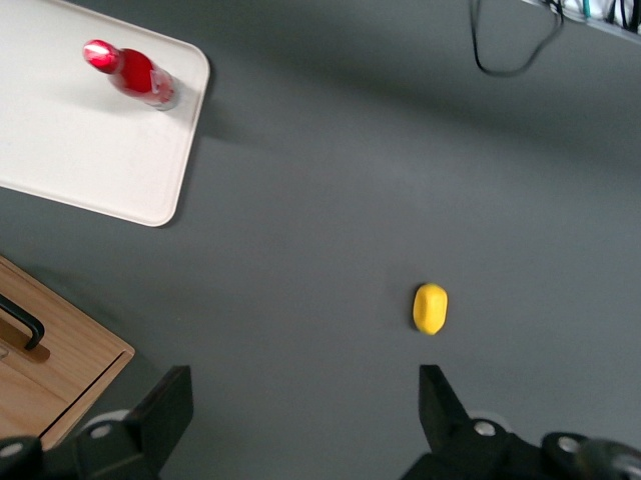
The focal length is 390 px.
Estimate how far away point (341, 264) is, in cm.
61.8
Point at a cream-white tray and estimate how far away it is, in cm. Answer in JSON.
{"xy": [83, 145], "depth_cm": 54.8}
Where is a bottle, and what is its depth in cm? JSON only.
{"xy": [132, 72], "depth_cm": 41.4}
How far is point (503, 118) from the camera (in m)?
0.60
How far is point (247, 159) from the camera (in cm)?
57.5
